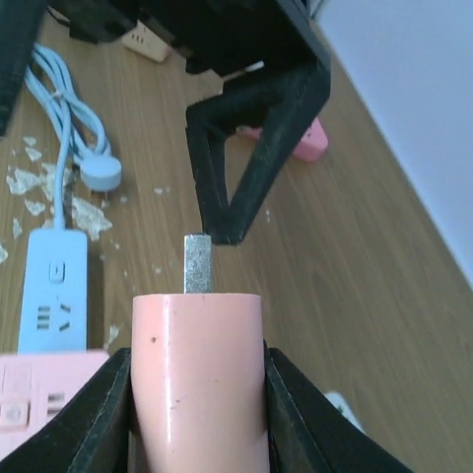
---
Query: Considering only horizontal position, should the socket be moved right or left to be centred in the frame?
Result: right
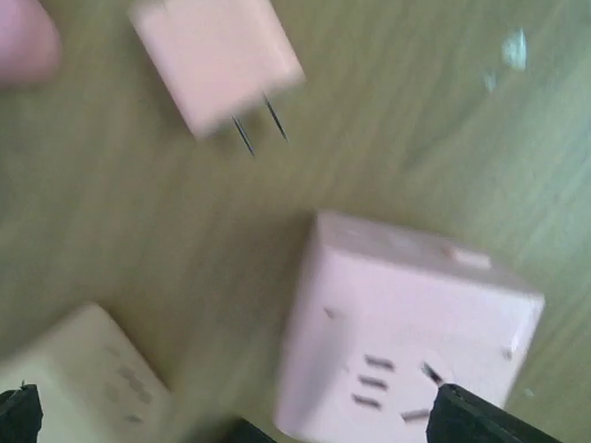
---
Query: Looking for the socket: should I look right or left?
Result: right
